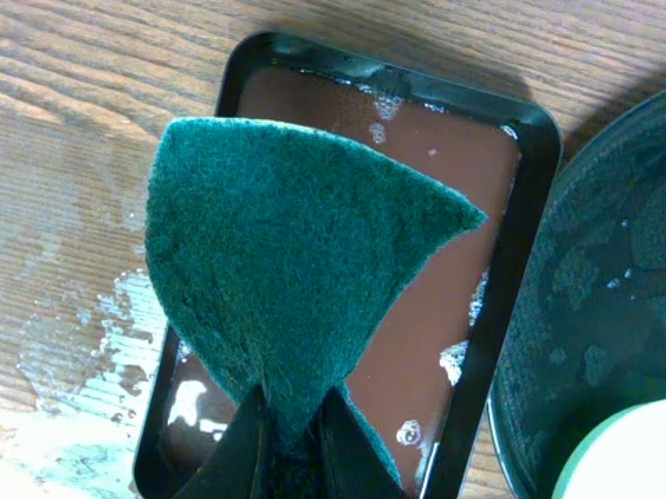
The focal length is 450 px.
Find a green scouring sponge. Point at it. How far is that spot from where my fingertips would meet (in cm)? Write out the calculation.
Where the fingertips would meet: pixel (289, 409), depth ≈ 9.5 cm
Green scouring sponge: pixel (300, 226), depth ≈ 8.9 cm
Forward = object depth − fingertip depth = 8.9 − 9.5 = -0.6 cm
Right of the fingertips ≈ 0.2 cm
Down from the fingertips ≈ -3.8 cm
Distance = √(forward² + right² + down²) = √((-0.6)² + 0.2² + (-3.8)²) = 3.9 cm
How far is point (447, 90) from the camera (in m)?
0.250
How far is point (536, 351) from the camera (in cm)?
29.2
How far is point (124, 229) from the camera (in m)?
0.275
